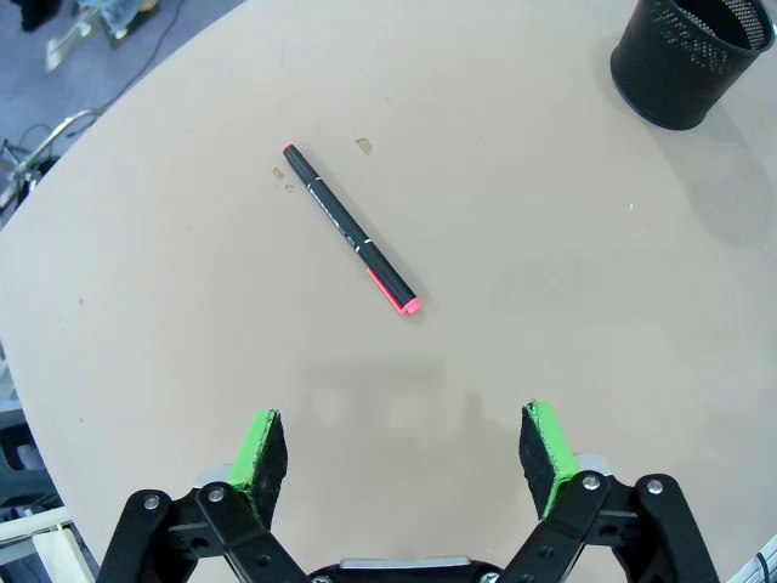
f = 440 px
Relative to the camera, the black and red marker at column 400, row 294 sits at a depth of 242 mm.
